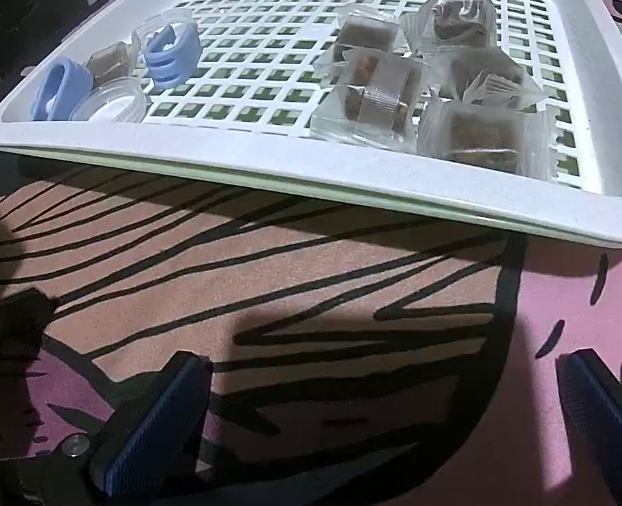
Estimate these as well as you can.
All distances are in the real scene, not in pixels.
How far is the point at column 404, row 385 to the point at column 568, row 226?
They're about 6.2cm apart.
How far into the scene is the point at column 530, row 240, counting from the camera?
Its depth is about 12.9cm.
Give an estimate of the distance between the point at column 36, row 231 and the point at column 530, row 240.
I get 21.2cm.
